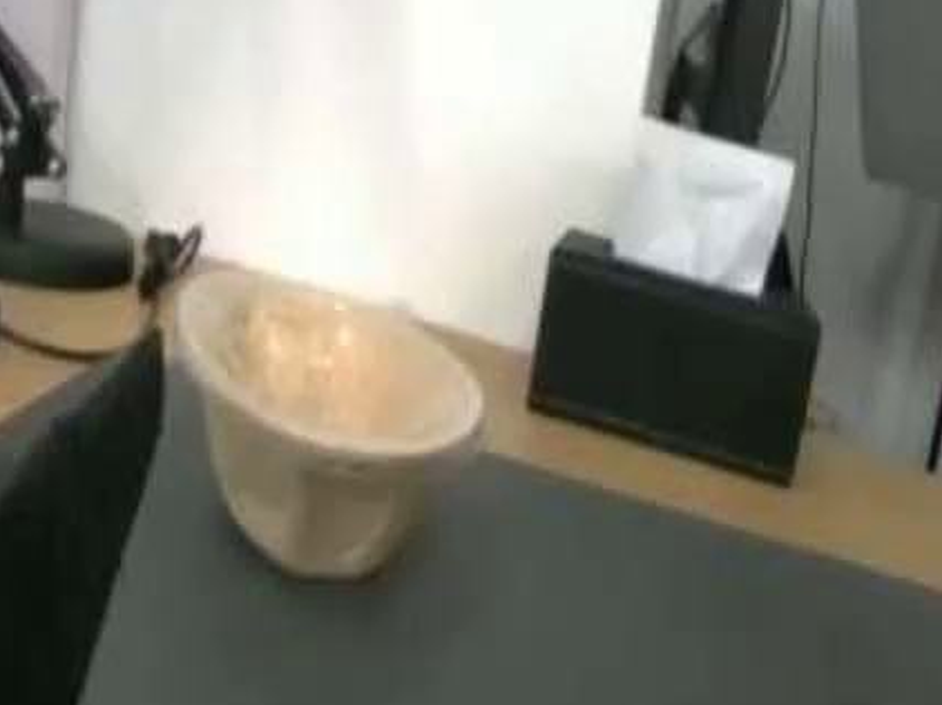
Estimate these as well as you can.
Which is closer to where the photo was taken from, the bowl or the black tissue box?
bowl
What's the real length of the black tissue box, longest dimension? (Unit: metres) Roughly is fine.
0.19
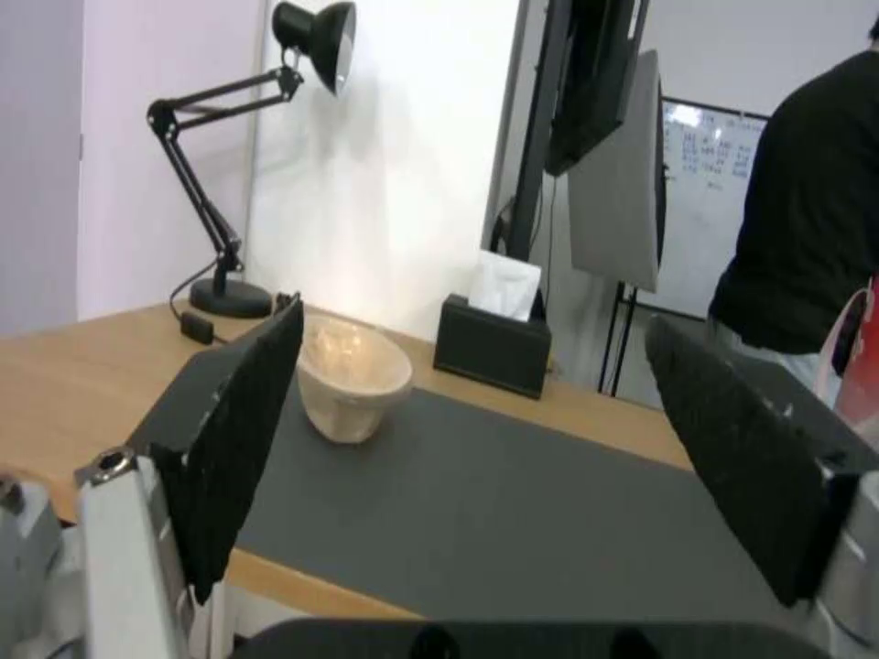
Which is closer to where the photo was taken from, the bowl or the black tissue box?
bowl
